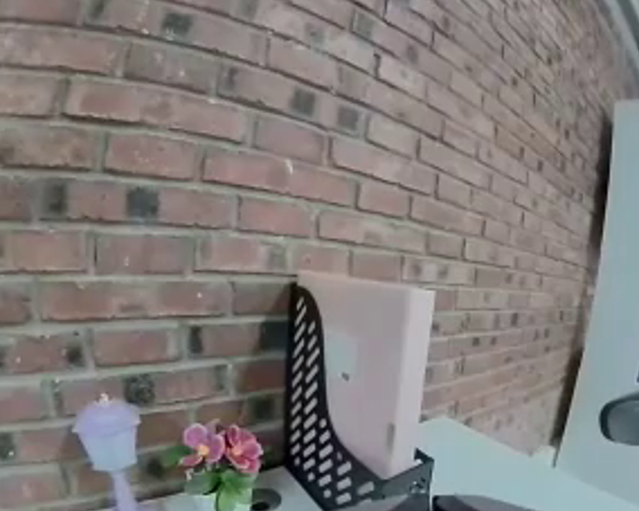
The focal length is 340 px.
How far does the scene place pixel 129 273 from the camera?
16.94 inches

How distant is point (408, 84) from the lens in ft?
2.024

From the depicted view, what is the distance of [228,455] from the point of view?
1.171 ft

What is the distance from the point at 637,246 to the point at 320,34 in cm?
124.9

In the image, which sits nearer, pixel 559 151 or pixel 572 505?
pixel 572 505

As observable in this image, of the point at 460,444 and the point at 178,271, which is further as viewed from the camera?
the point at 460,444

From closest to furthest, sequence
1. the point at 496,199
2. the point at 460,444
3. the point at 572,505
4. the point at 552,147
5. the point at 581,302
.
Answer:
the point at 572,505
the point at 460,444
the point at 496,199
the point at 552,147
the point at 581,302

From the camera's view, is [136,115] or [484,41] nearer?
[136,115]

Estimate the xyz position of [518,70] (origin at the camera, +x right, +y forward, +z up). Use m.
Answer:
(0.491, 0.786, 0.526)

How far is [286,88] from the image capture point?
51.3 centimetres

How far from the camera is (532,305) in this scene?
90.7 cm

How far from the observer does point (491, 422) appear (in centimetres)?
84.5

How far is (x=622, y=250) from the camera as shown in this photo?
37.98 inches

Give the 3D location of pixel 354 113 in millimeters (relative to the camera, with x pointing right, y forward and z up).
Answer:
(50, 570, 237)

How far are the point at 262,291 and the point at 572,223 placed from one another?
110.7cm

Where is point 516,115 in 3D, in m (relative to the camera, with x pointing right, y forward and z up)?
(0.487, 0.791, 0.394)

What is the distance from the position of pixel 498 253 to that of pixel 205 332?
69.9 cm

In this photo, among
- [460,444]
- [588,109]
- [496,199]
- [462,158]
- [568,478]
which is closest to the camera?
[568,478]

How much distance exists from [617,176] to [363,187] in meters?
1.160

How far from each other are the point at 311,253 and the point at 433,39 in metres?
0.504

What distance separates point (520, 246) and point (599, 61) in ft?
3.410

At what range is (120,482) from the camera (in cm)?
35.2

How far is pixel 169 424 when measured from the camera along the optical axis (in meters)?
0.449
